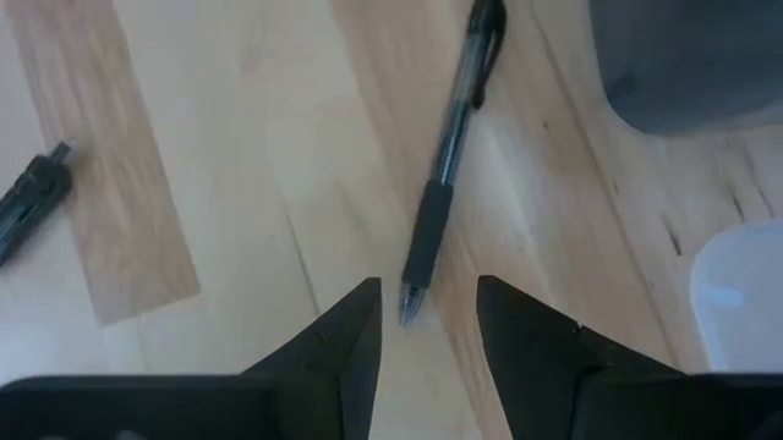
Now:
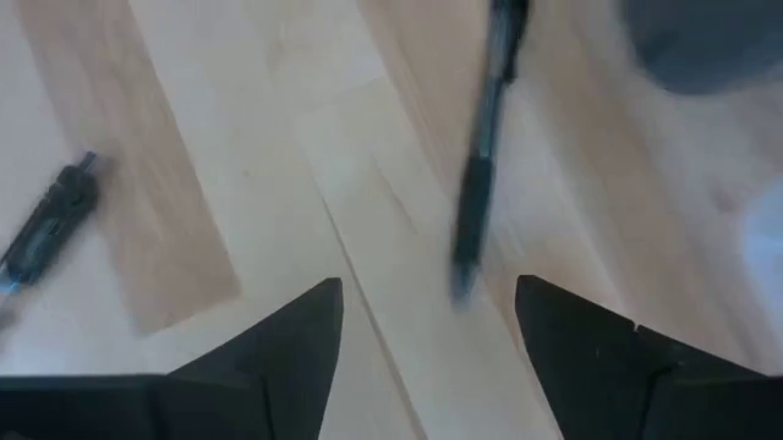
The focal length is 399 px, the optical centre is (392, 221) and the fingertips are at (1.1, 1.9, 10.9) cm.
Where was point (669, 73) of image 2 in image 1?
[633, 113]
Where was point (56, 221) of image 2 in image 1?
[25, 209]
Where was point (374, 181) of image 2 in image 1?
[337, 196]
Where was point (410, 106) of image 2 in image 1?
[378, 125]
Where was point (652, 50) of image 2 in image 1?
[617, 90]
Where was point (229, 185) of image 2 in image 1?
[196, 188]
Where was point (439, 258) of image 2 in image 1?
[392, 275]
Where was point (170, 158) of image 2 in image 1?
[141, 156]
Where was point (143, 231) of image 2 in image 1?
[111, 226]
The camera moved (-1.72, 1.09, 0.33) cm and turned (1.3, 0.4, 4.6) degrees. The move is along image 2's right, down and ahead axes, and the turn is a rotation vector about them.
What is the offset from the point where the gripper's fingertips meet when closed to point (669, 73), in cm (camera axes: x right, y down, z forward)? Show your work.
Same point in image 1: (633, 113)
Lens distortion: small
With the camera's turn undone = (633, 113) rotated by (-1.3, -0.4, -4.6) degrees = (619, 104)
Shift in x = 619 − 669 = -50 px
Pixels from centre = 619 − 392 = 227 px
Depth = (focal length × move right − pixels from centre × move ahead) / shift = (399 × (-1.72) − 227 × 0.33) / (-50) = (-686.28 − 74.91) / (-50) = -761.19 / (-50) = 15.2 cm
Right of the camera ≈ 10.7 cm
Down from the camera ≈ -5.7 cm
From the fingertips = (right, down, depth) − fingertips = (10.7, -5.7, 15.2) − (1.1, 1.9, 10.9) = (9.6, -7.6, 4.3) cm
Between the fingers? no
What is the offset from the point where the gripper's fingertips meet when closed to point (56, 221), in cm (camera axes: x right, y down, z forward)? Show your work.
Same point in image 1: (25, 209)
Lens distortion: small
With the camera's turn undone = (25, 209) rotated by (-1.3, -0.4, -4.6) degrees = (20, 248)
Shift in x = 20 − 56 = -36 px
Pixels from centre = 20 − 392 = -372 px
Depth = (focal length × move right − pixels from centre × move ahead) / shift = (399 × (-1.72) − (-372) × 0.33) / (-36) = (-686.28 − (-122.76)) / (-36) = -563.52 / (-36) = 15.7 cm
Right of the camera ≈ -13.4 cm
Down from the camera ≈ 0.0 cm
From the fingertips = (right, down, depth) − fingertips = (-13.4, 0.0, 15.7) − (1.1, 1.9, 10.9) = (-14.5, -1.9, 4.8) cm
Between the fingers? no
